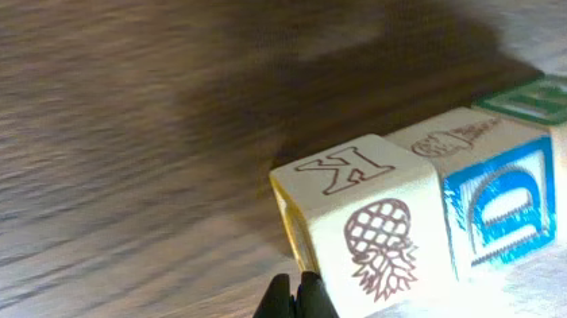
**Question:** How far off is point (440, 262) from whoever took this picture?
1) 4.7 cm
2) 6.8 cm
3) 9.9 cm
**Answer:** 3

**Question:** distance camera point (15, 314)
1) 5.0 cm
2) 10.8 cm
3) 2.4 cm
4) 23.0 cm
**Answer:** 2

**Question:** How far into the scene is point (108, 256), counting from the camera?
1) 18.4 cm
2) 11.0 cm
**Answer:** 2

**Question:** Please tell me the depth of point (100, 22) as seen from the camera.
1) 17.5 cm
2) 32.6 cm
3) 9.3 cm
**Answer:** 3

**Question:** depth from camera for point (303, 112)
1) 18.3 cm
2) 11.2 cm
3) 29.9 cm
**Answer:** 2

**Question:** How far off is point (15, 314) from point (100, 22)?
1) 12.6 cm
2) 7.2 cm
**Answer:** 2

